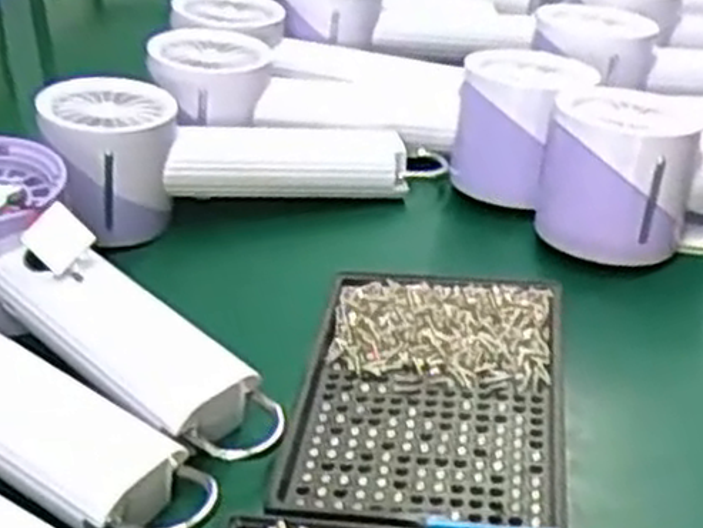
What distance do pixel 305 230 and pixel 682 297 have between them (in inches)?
6.99

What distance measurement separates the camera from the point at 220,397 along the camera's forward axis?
37.4 cm

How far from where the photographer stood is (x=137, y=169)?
49.2 centimetres

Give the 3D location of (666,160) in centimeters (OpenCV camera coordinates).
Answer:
(13.1, -4.3, 45.8)

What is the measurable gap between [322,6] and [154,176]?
0.667 ft

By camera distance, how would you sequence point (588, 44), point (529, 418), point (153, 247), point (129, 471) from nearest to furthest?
point (129, 471), point (529, 418), point (153, 247), point (588, 44)

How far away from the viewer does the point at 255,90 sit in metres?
0.554

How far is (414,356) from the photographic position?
1.321 feet

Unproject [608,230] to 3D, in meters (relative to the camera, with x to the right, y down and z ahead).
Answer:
(0.110, -0.014, 0.471)

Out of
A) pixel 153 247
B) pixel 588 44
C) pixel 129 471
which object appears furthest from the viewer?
pixel 588 44

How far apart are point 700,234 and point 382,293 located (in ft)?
0.536

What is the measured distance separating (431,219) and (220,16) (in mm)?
174

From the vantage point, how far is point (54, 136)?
0.483 meters

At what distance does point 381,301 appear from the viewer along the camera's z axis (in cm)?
42.6

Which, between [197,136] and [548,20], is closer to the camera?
[197,136]

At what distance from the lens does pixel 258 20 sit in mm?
618

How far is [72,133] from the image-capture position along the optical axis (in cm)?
47.9

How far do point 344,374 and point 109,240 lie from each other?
0.159 metres

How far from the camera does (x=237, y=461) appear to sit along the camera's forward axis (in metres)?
0.363

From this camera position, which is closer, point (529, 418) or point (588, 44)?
point (529, 418)

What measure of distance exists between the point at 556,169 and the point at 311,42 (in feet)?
0.701

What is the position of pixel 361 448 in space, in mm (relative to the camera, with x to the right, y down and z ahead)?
(3, 61, 364)

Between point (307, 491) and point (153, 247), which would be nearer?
point (307, 491)
